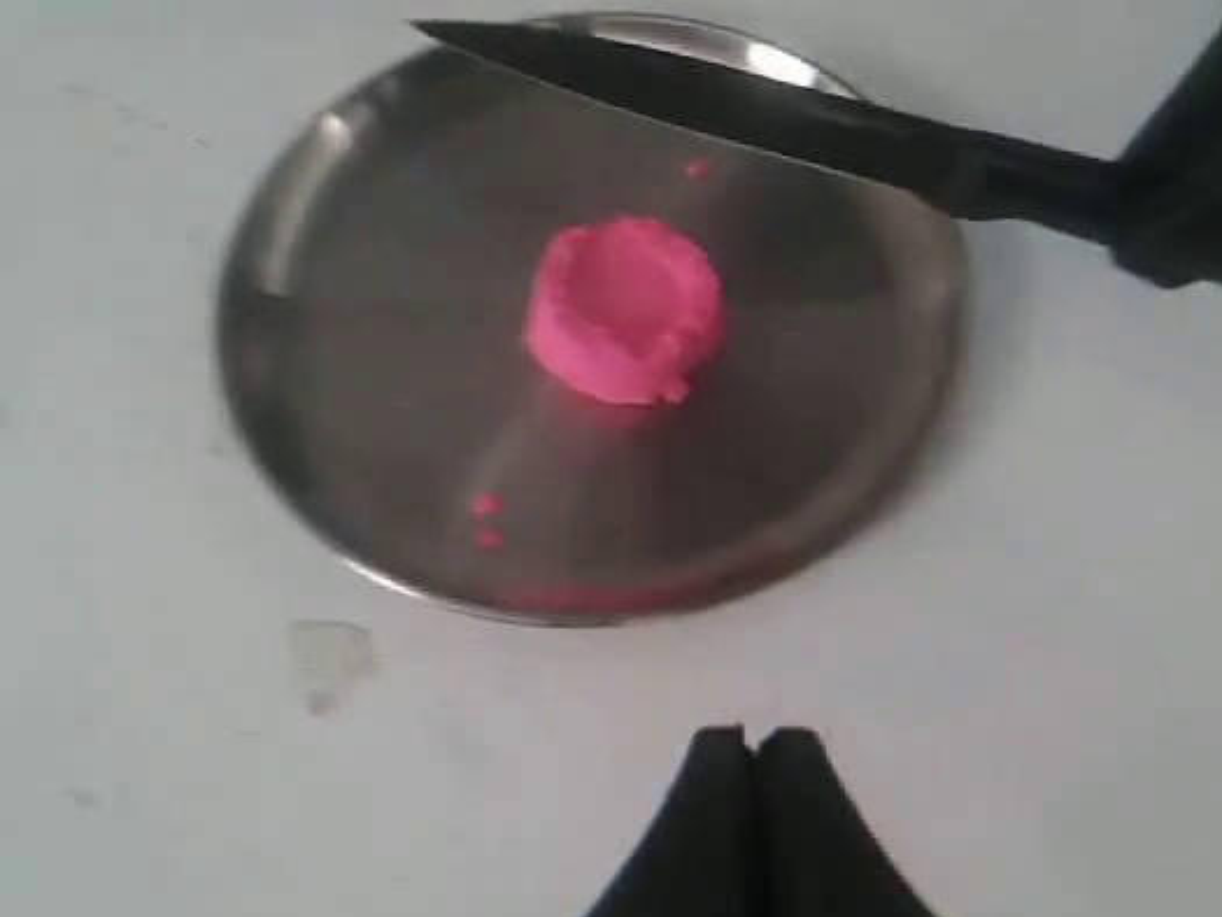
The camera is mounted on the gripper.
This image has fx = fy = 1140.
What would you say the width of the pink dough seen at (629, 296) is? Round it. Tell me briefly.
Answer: The real width of the pink dough seen at (629, 296) is roughly 0.07 m.
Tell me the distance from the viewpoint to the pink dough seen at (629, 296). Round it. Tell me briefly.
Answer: The pink dough seen at (629, 296) sits 0.40 m from the camera.
